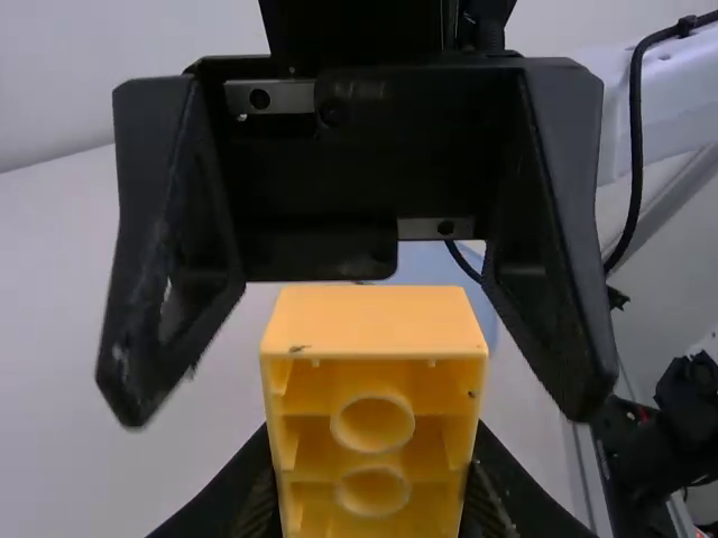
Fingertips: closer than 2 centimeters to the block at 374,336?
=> No
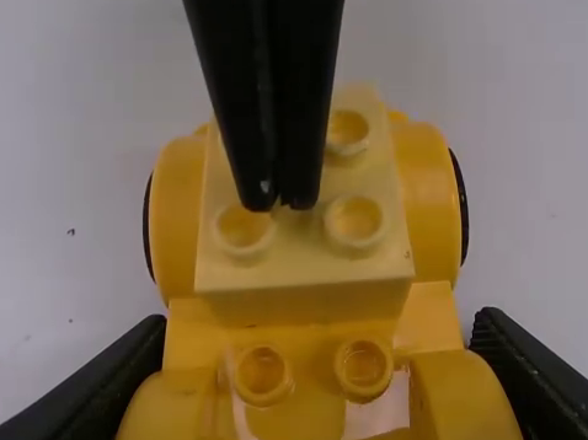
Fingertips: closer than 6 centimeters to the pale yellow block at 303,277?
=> Yes
